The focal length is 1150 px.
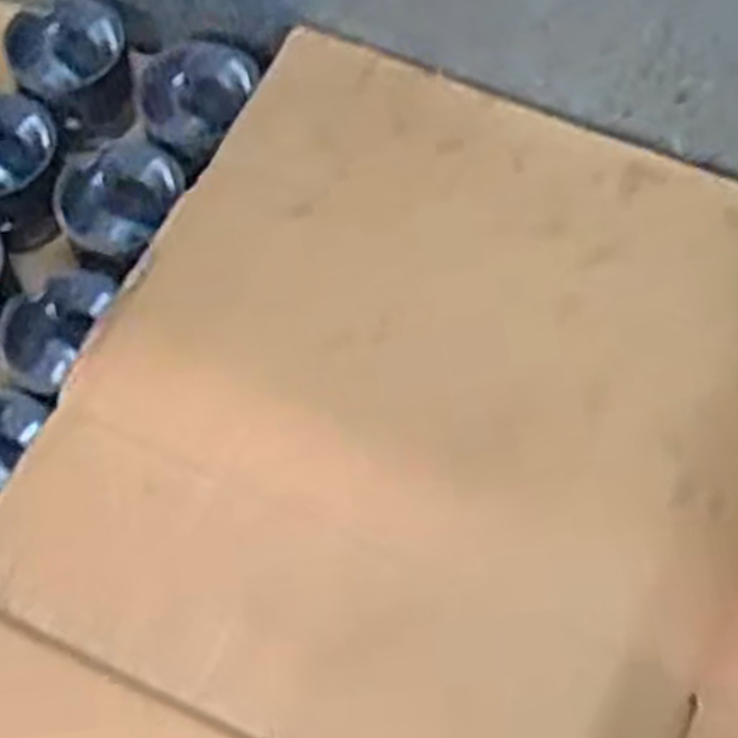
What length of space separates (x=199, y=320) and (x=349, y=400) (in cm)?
10.7

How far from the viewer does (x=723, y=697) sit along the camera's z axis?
626 millimetres

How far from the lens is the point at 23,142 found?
814mm

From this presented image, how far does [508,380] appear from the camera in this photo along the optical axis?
0.714m

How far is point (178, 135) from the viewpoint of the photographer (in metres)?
0.808

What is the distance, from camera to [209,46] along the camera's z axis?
2.732 ft

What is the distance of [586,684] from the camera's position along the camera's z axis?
629mm

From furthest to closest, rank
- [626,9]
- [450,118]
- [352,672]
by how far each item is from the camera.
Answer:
[450,118]
[626,9]
[352,672]

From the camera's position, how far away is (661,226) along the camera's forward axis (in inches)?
29.55

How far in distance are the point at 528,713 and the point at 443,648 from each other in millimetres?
57

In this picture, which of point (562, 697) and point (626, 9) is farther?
point (626, 9)

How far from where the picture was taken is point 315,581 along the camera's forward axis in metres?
0.645

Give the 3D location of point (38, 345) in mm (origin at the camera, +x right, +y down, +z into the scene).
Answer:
(-221, -15, 758)

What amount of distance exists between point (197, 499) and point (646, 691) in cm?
27.3

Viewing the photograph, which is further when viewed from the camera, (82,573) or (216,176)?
(216,176)

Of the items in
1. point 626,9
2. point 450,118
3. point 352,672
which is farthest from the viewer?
point 450,118

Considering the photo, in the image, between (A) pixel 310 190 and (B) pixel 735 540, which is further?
(A) pixel 310 190

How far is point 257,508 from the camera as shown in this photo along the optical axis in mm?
666

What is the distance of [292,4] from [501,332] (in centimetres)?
27.8

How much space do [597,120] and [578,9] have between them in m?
0.089

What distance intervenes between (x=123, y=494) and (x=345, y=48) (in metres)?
0.352

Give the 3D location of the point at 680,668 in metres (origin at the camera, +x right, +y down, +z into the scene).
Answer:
(0.170, 0.164, 0.632)

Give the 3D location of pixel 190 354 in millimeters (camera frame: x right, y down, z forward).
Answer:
(-111, -9, 707)
